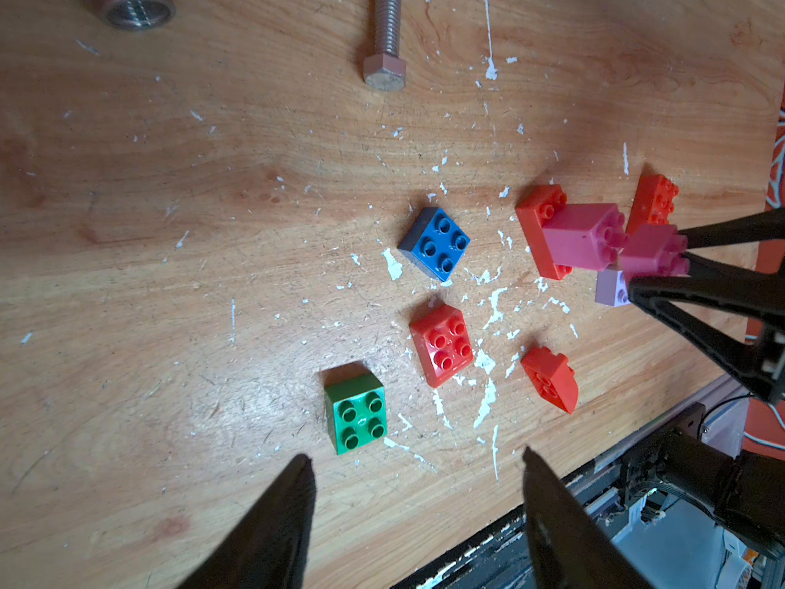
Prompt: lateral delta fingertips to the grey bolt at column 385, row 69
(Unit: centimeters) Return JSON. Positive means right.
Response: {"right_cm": -1.3}

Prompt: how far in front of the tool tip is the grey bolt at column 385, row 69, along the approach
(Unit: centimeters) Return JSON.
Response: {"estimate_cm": 13.5}

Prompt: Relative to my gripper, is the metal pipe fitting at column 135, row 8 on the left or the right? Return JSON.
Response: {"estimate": "left"}

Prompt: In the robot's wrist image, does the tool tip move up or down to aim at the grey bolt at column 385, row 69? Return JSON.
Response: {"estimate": "up"}

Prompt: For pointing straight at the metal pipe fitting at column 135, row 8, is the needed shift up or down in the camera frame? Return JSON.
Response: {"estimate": "up"}

